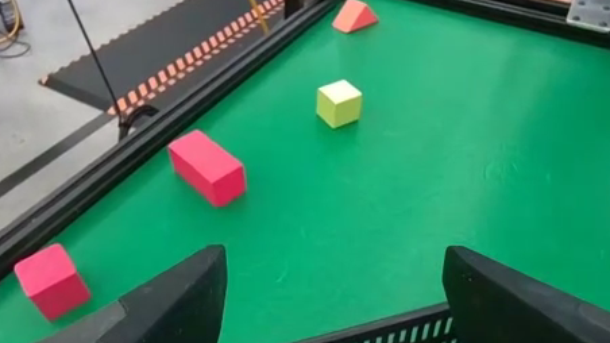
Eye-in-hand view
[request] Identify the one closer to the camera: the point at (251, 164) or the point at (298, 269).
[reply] The point at (298, 269).
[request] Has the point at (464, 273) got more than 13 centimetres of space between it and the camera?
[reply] No.
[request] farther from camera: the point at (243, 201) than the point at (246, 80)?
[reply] No.
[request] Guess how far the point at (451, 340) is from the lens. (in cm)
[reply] 24.4 centimetres.
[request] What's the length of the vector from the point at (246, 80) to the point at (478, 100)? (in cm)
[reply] 24.5 centimetres.
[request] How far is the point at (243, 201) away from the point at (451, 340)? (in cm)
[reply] 18.5 centimetres.
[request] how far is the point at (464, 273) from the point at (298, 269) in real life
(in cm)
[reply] 22.0 centimetres.
